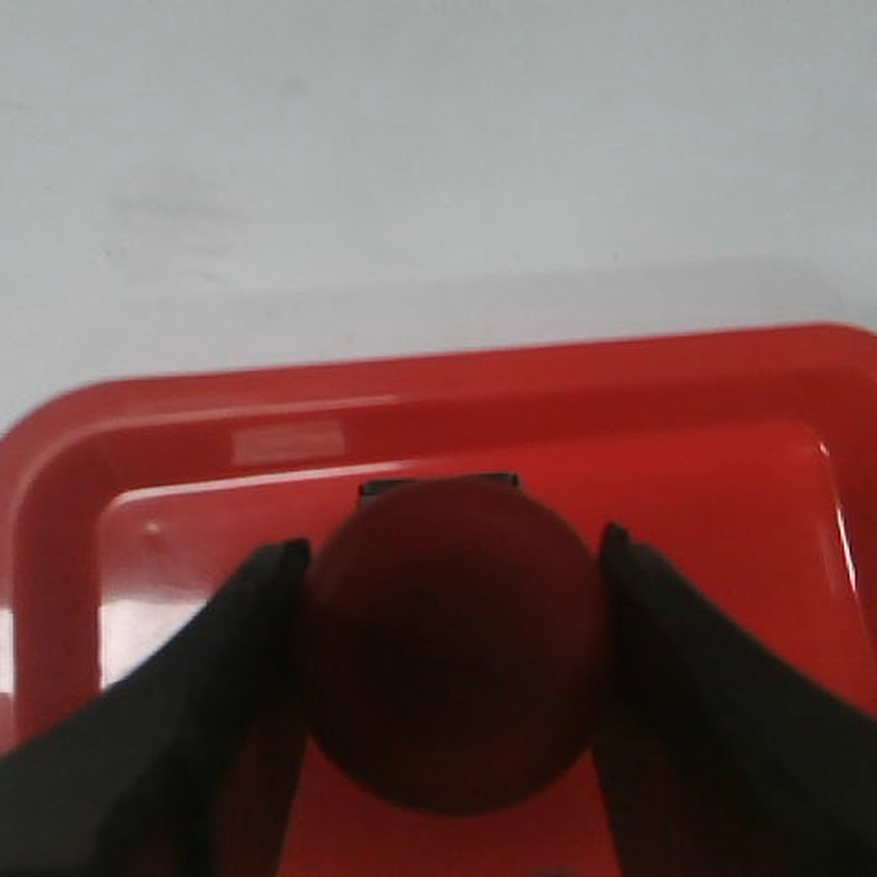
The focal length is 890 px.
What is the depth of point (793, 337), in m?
0.260
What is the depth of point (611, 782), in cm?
11.3
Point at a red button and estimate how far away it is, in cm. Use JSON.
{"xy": [459, 667], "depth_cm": 10.0}
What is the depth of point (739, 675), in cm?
8.3
